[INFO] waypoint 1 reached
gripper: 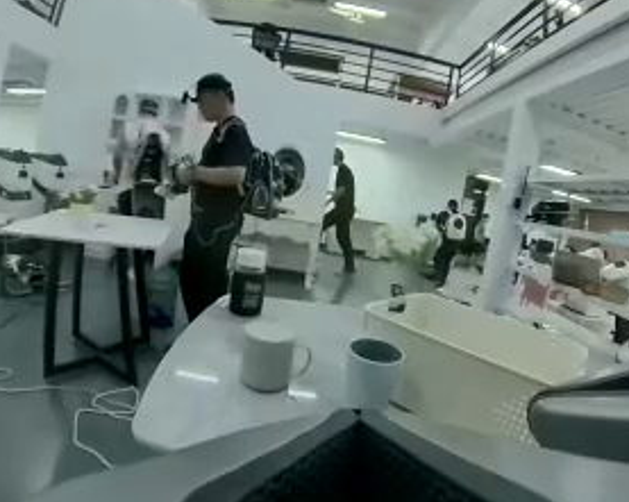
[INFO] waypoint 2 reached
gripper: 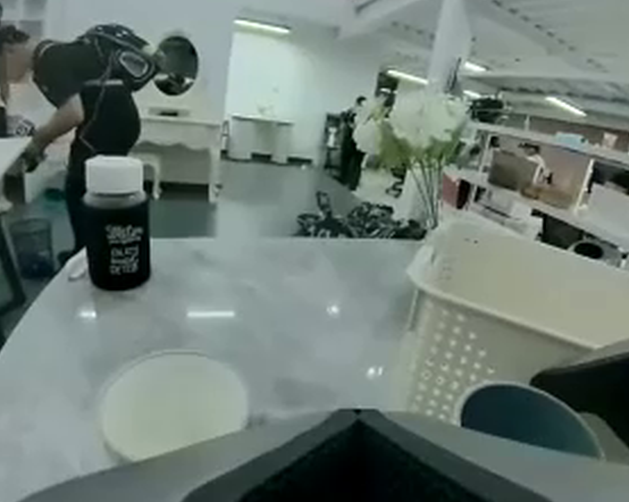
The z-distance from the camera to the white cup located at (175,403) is 0.17m.
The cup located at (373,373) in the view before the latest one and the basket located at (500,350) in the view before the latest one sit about 0.35m from each other.
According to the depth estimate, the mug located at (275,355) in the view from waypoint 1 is 0.53m from the camera.
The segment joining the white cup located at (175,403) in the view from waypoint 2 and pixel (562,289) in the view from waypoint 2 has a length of 0.44m.
